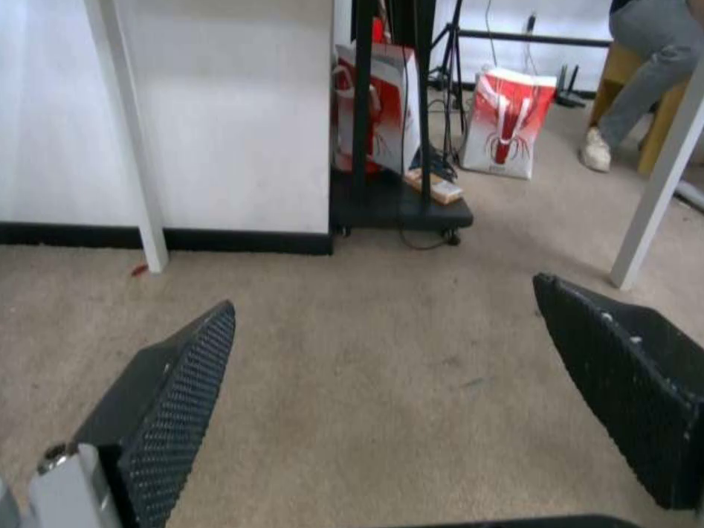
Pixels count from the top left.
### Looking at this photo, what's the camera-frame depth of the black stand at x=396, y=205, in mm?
The black stand at x=396, y=205 appears at a camera distance of 1052 mm.

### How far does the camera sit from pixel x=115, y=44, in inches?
Relative to the camera, pixel x=115, y=44 sits at a depth of 27.3 in.

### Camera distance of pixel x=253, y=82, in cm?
Seen from the camera, pixel x=253, y=82 lies at a depth of 80.9 cm.

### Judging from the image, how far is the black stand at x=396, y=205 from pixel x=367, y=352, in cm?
From the black stand at x=396, y=205 to pixel x=367, y=352 it is 42.6 cm.

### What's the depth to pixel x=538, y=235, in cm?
The depth of pixel x=538, y=235 is 113.9 cm.

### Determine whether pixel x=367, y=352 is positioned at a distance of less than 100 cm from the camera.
yes

